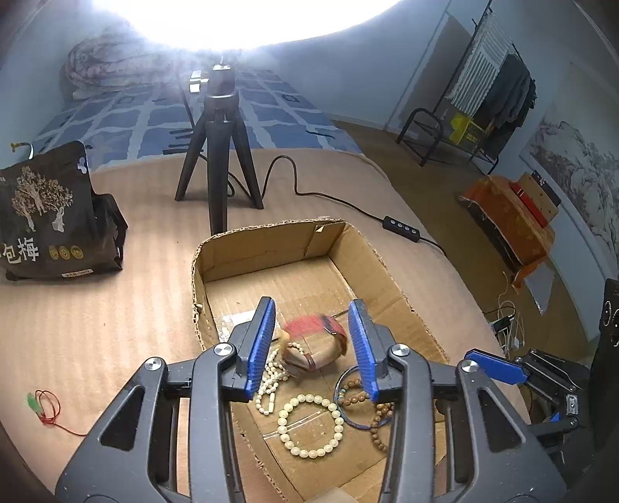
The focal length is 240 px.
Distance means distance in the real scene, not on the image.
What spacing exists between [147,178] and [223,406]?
1.179ft

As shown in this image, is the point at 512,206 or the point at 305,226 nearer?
the point at 305,226

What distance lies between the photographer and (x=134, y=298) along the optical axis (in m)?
0.188

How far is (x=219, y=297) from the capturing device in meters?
0.217

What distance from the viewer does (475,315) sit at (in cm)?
31.6

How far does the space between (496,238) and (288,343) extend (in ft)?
5.368

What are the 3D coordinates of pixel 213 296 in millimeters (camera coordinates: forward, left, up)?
(215, 95, -51)

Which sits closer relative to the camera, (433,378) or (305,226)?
(433,378)

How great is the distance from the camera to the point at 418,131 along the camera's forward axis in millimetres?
1928

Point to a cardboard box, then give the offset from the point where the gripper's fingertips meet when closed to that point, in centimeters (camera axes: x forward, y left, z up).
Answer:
(271, 228), offset (8.9, 3.7, 5.0)

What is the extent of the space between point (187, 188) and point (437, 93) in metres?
2.307

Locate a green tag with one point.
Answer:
(33, 403)

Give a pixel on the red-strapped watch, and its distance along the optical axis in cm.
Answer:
(313, 337), 16.6 cm

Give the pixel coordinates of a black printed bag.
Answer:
[50, 208]

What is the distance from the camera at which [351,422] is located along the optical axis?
0.168m

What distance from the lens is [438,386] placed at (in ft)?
0.201

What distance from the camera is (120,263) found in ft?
0.665

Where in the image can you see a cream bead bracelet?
[310,426]

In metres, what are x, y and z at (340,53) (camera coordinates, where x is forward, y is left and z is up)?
(1.182, -0.193, 1.247)

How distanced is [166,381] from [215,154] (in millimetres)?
185

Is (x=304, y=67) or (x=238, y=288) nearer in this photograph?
(x=238, y=288)

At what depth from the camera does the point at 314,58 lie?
116.8 cm
